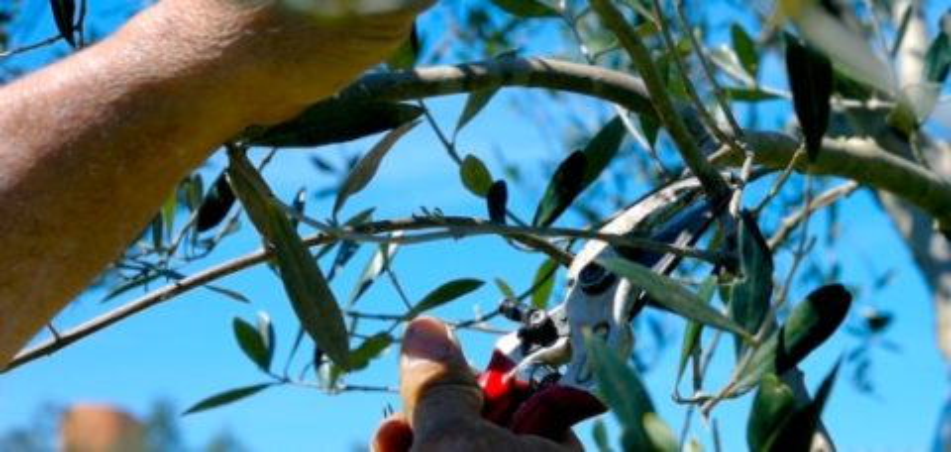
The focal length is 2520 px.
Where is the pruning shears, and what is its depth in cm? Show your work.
Location: (589, 304)
Edge pixels: (500, 423), (696, 181)
Size in pixels = √((696 - 500)² + (423 - 181)²) = 311 px
Actual size ≈ 9.2 cm
Depth = focal length · actual size / size in pixels = 2520 · 9.2 / 311 = 74.5 cm
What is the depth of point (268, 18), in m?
0.634
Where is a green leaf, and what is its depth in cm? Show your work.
Location: (292, 262)
Edge pixels: (232, 149), (345, 367)
Size in pixels = √((345 - 232)² + (367 - 149)²) = 246 px
Actual size ≈ 7.4 cm
Depth = focal length · actual size / size in pixels = 2520 · 7.4 / 246 = 75.8 cm
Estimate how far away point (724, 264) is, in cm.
70.4
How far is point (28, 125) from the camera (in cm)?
64.8
